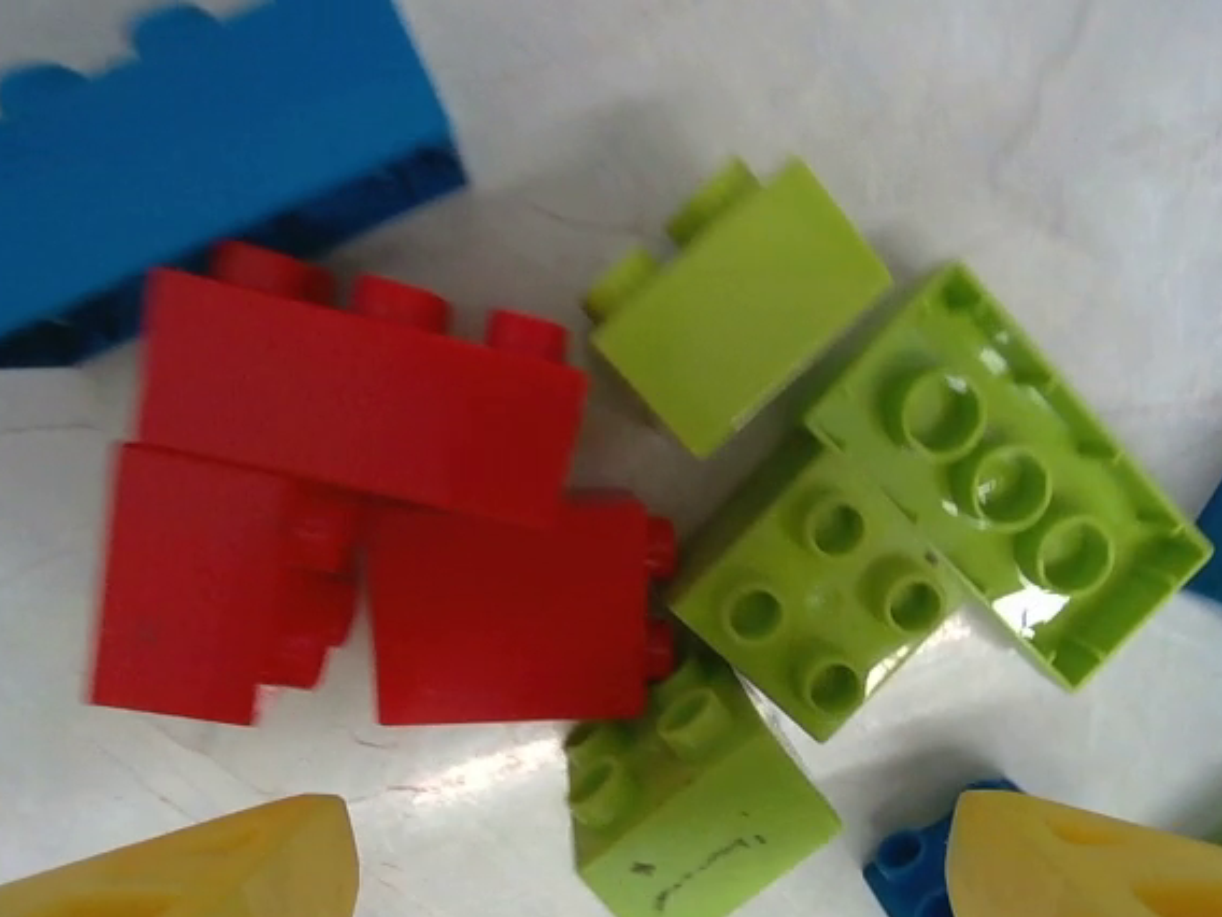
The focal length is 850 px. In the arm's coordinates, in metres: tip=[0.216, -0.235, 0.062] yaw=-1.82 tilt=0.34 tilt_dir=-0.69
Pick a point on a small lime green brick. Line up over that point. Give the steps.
Small lime green brick: pixel (689, 808)
Spot straight below the gripper: (625, 753)
Error right in the picture ~ 0.007 m
Error up in the picture ~ -0.004 m
Picture right, in the arm's axes = (cos(yaw), sin(yaw)) = (cos(-1.82), sin(-1.82)) = (-0.247, -0.969)
Picture up, in the arm's axes = (-sin(yaw), cos(yaw)) = (0.969, -0.247)
Move = error right * picture right + error up * picture up = 0.007 * (-0.247, -0.969) + (-0.004) * (0.969, -0.247) = (-0.006, -0.006) m
New position = tip + move = (0.216, -0.235) + (-0.006, -0.006) = (0.210, -0.241) m
Distance to move = sqrt((-0.006)**2 + (-0.006)**2) = 0.008 m
Lined up already (within 0.02 m)? 0.008 < 0.02, so yes
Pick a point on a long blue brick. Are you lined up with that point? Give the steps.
Long blue brick: pixel (186, 140)
Spot straight below the gripper: (625, 753)
Error right in the picture ~ -0.046 m
Error up in the picture ~ 0.076 m
Picture right, in the arm's axes = (cos(yaw), sin(yaw)) = (cos(-1.82), sin(-1.82)) = (-0.247, -0.969)
Picture up, in the arm's axes = (-sin(yaw), cos(yaw)) = (0.969, -0.247)
Move = error right * picture right + error up * picture up = -0.046 * (-0.247, -0.969) + 0.076 * (0.969, -0.247) = (0.085, 0.026) m
New position = tip + move = (0.216, -0.235) + (0.085, 0.026) = (0.301, -0.209) m
Distance to move = sqrt(0.085**2 + 0.026**2) = 0.089 m
Lined up (within 0.02 m)? 0.089 >= 0.02, so no
